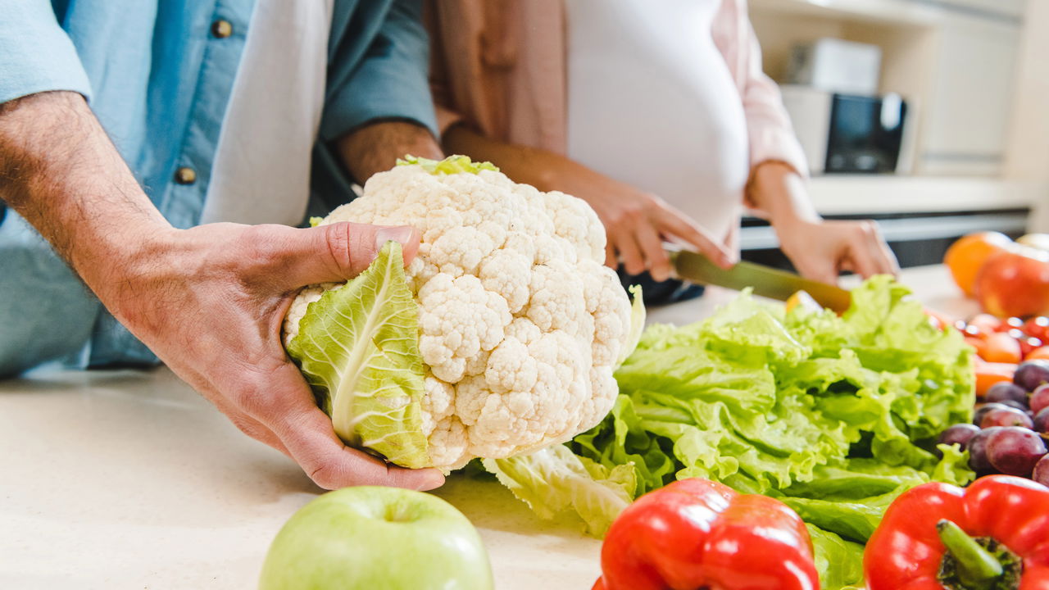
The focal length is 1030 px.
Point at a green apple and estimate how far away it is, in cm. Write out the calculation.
Location: (377, 545)
Opposite edges: (270, 547), (482, 545)
Size in pixels = sqrt((482 - 270)**2 + (547 - 545)**2) = 212 px
Physical size ~ 7.9 cm
Depth = focal length * physical size / size in pixels = 1030 * 7.9 / 212 = 38.4 cm
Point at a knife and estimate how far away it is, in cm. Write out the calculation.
Location: (756, 279)
Opposite edges: (670, 260), (851, 301)
Size in pixels = sqrt((851 - 670)**2 + (301 - 260)**2) = 186 px
Physical size ~ 14.7 cm
Depth = focal length * physical size / size in pixels = 1030 * 14.7 / 186 = 81.4 cm
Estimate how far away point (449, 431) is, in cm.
50.1
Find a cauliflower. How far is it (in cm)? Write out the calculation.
Location: (473, 320)
Opposite edges: (315, 387), (602, 264)
Size in pixels = sqrt((602 - 315)**2 + (387 - 264)**2) = 312 px
Physical size ~ 15.2 cm
Depth = focal length * physical size / size in pixels = 1030 * 15.2 / 312 = 50.2 cm
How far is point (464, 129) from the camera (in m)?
0.772
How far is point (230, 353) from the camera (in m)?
0.486
